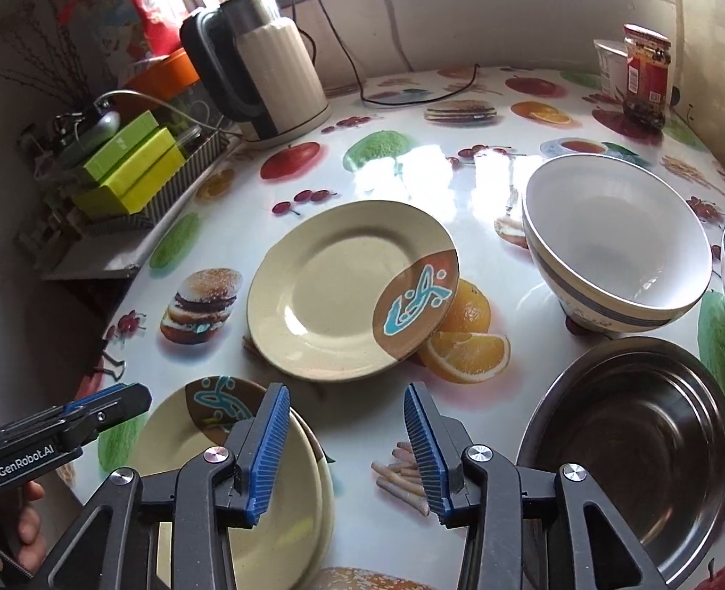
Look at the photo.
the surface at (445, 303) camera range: 18.0 centimeters.
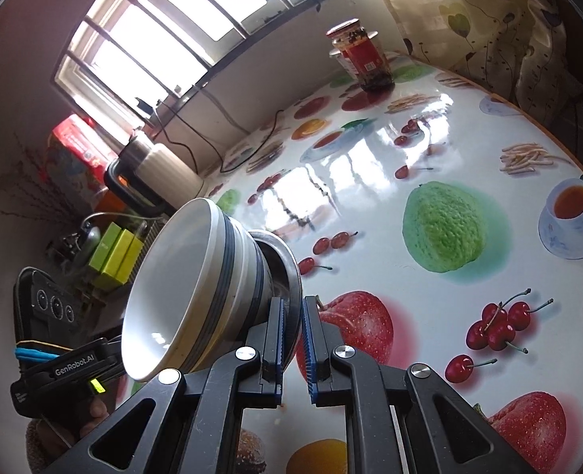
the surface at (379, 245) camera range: 20.1 centimeters.
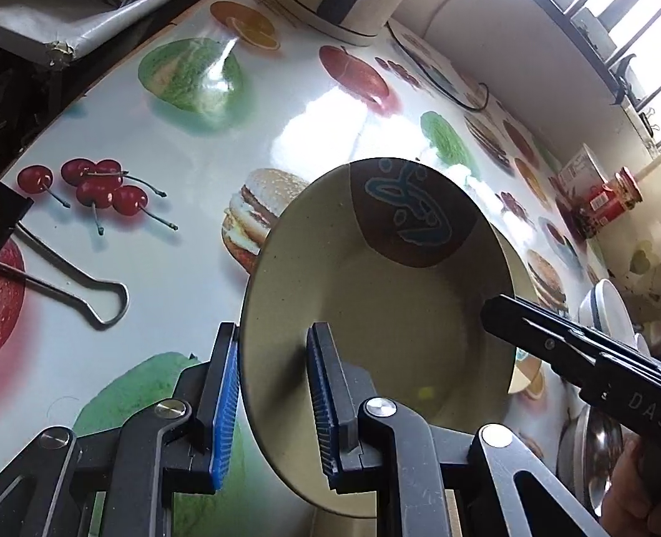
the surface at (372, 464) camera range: 7.2 centimeters.
